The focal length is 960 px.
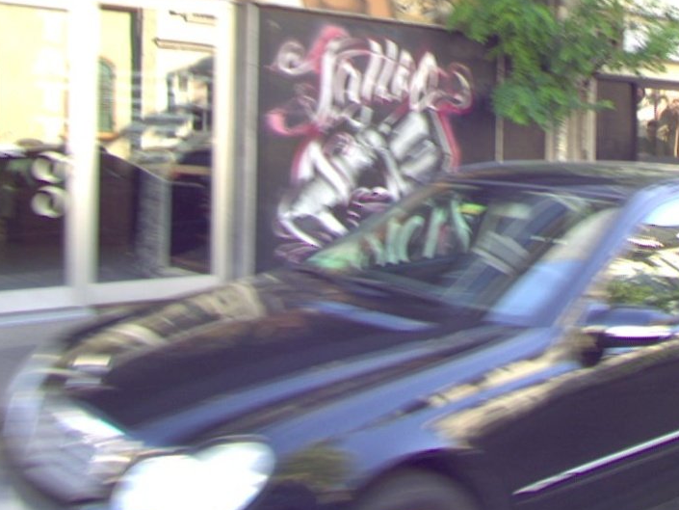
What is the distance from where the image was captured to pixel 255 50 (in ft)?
24.5

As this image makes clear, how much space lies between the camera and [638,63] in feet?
28.7

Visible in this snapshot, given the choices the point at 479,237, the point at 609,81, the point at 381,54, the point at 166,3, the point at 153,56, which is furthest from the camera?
the point at 153,56

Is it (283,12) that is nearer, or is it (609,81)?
(283,12)

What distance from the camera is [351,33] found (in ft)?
26.1

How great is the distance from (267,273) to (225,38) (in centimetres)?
395

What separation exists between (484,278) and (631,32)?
260 inches

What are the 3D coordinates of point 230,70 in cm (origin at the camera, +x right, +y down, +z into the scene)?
(-85, -140, 759)

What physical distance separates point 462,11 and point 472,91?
2.87 feet

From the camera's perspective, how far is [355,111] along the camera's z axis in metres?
7.99

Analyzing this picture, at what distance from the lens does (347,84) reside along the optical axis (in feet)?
25.9

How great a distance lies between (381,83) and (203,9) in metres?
1.68

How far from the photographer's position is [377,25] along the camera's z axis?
809 cm

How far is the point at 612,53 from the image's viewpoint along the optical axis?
9171mm

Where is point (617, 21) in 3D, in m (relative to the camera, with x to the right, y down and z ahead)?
(2.77, -2.23, 9.15)

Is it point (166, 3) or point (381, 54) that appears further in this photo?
point (381, 54)

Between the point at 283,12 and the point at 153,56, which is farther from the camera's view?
the point at 153,56

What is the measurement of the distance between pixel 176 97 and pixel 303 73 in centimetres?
109

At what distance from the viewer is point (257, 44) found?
24.4 feet

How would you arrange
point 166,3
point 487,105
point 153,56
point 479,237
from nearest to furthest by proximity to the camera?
point 479,237 → point 166,3 → point 487,105 → point 153,56

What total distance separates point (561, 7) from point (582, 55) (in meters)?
0.73

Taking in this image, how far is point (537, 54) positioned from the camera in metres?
8.83

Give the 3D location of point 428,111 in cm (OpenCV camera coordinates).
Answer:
(80, -124, 848)
